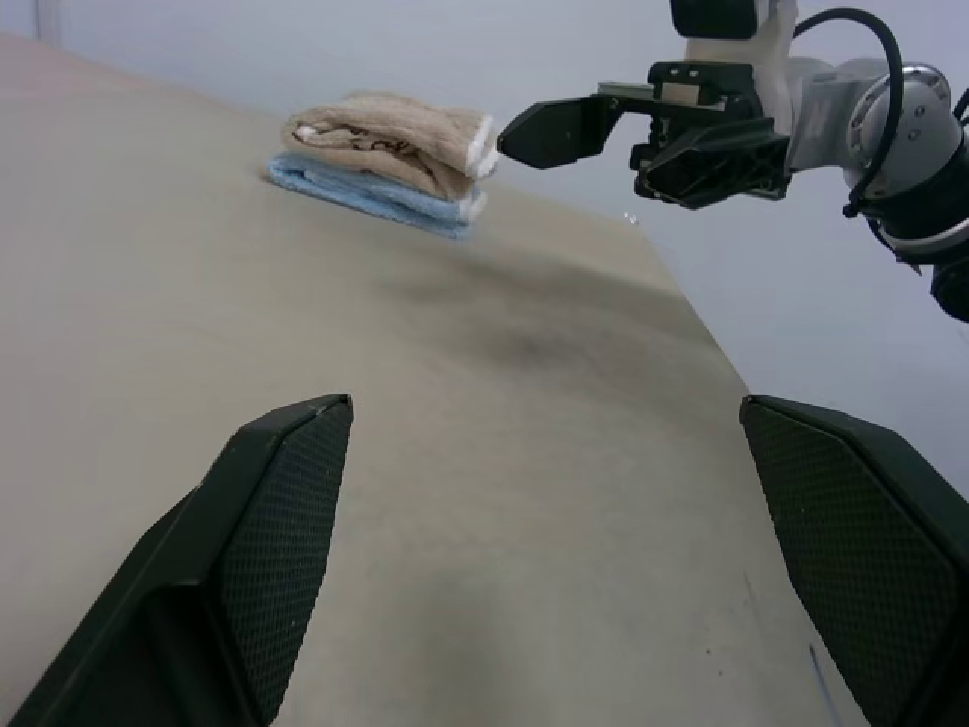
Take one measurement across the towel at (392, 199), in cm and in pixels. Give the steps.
Real size ≈ 16.3 cm
Endpoints: (270, 177), (478, 215)
Apparent size = sqrt((478 - 270)^2 + (215 - 177)^2) = 211 px
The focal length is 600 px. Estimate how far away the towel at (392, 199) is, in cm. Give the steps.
Depth = focal length * real size / apparent size = 600 * 16.3 / 211 = 46.4 cm
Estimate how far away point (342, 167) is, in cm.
44.3
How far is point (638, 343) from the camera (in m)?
0.383
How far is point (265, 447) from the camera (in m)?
0.074
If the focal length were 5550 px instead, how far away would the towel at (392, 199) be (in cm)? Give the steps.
Depth = focal length * real size / apparent size = 5550 * 16.3 / 211 = 428.7 cm
